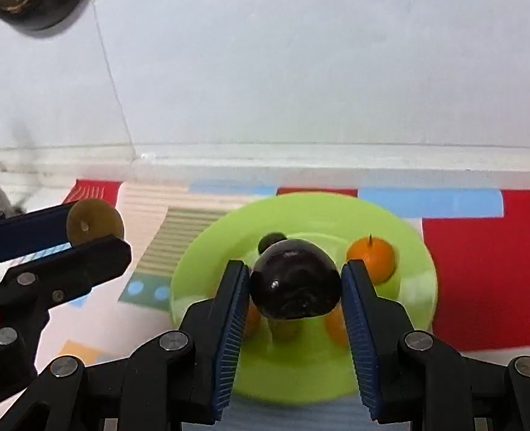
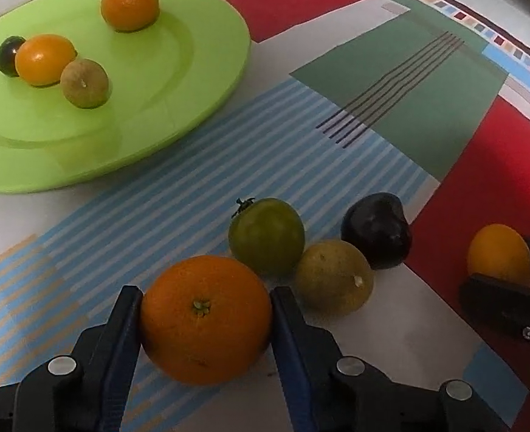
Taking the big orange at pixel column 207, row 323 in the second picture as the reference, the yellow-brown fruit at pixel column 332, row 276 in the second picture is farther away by 2.5 centimeters.
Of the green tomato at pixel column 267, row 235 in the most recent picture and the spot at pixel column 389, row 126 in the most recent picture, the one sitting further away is the spot at pixel column 389, row 126 in the most recent picture.
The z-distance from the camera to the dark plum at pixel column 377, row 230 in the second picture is 13.3 centimeters.
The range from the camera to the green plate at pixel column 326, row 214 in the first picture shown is 35.6 centimeters.
